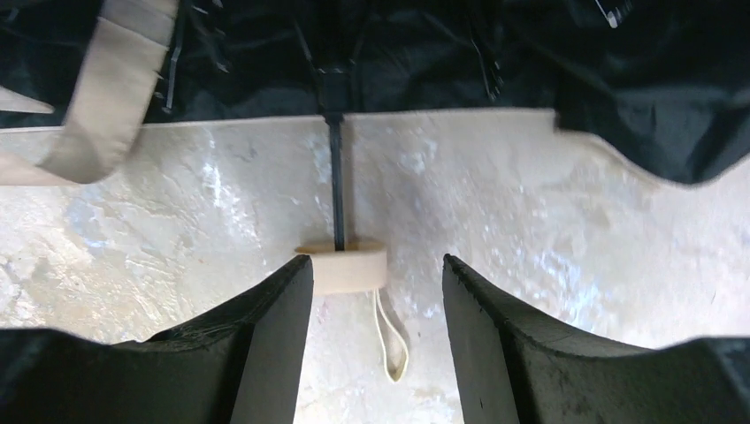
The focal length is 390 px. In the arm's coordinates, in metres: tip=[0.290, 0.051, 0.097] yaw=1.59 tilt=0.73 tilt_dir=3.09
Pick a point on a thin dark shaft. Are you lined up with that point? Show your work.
Thin dark shaft: at (334, 125)
Spot straight below the gripper: (370, 252)
Gap right in the image: about -0.019 m
Gap up in the image: about 0.071 m
Image right, in the arm's axes = (cos(yaw), sin(yaw)) = (cos(1.59), sin(1.59)) = (-0.019, 1.000)
Image up, in the arm's axes = (-sin(yaw), cos(yaw)) = (-1.000, -0.019)
Move = gap right * image right + gap up * image up = -0.019 * (-0.019, 1.000) + 0.071 * (-1.000, -0.019) = (-0.071, -0.020) m
Target = tip + move = (0.290, 0.051) + (-0.071, -0.020) = (0.219, 0.031) m
Length of the move = sqrt((-0.071)^2 + (-0.020)^2) = 0.074 m
Lined up (within 0.02 m)? 0.074 >= 0.02, so no
